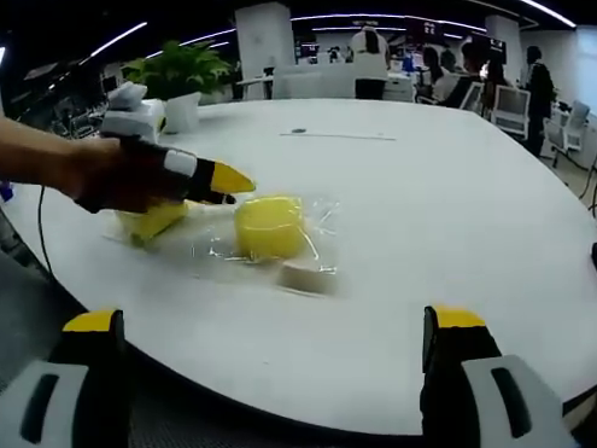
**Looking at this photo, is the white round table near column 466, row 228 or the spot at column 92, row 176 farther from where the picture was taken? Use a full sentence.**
Between the white round table near column 466, row 228 and the spot at column 92, row 176, the more distant from the lens is the white round table near column 466, row 228.

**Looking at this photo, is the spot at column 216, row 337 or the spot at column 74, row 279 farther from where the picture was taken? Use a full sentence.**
Between the spot at column 216, row 337 and the spot at column 74, row 279, the more distant from the lens is the spot at column 74, row 279.

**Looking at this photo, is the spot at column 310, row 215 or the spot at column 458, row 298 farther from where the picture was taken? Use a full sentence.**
Between the spot at column 310, row 215 and the spot at column 458, row 298, the more distant from the lens is the spot at column 310, row 215.

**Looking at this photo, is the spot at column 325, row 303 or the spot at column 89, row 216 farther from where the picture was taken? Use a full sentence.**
Between the spot at column 325, row 303 and the spot at column 89, row 216, the more distant from the lens is the spot at column 89, row 216.

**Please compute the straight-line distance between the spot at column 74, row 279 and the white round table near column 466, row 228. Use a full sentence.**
As the crow flies, the spot at column 74, row 279 to the white round table near column 466, row 228 is 505 mm.

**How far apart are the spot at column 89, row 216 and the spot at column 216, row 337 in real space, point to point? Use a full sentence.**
The 3D distance between the spot at column 89, row 216 and the spot at column 216, row 337 comes to 367 mm.

